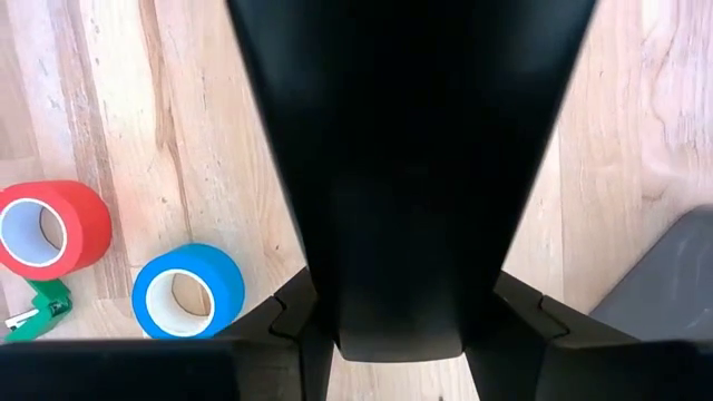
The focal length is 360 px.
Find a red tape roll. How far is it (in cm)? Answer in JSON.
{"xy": [30, 256], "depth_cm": 21.8}
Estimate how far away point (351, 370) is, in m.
0.239
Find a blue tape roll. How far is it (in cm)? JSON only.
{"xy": [198, 261], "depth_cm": 21.6}
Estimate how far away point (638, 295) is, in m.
0.201
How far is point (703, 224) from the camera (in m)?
0.197
